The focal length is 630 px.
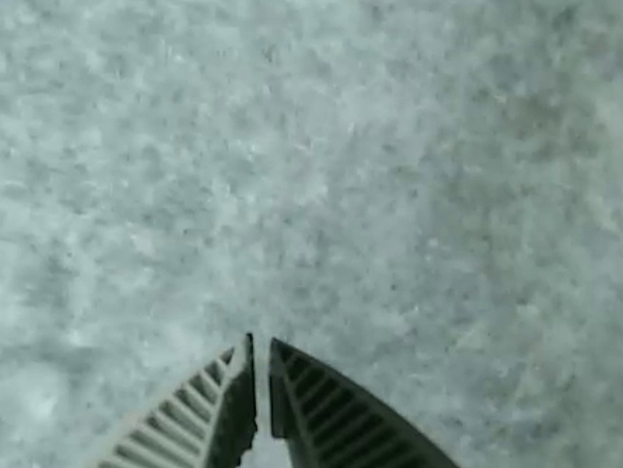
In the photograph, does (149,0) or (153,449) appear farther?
(149,0)

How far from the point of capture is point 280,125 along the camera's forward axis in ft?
0.450

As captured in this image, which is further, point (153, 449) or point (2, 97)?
point (2, 97)

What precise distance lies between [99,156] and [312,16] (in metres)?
0.054

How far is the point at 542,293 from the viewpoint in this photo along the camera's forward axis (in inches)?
5.49

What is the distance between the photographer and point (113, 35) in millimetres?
136

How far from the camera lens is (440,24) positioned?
13.9 centimetres

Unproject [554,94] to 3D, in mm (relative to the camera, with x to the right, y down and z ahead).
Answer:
(53, -30, 140)

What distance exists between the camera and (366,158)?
0.453 ft

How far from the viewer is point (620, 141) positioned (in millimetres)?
141

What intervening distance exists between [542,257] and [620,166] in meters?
0.027

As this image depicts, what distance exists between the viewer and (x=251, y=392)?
0.117 meters

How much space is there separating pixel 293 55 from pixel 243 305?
54mm

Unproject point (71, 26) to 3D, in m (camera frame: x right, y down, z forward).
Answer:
(-0.049, -0.043, 0.136)

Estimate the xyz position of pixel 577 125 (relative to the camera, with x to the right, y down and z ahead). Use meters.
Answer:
(0.058, -0.024, 0.140)

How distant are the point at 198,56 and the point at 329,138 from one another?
0.032 metres

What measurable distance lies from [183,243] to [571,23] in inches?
3.81

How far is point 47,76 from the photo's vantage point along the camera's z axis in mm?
135

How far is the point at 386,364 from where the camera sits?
0.452 ft

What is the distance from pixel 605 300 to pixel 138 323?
0.103m
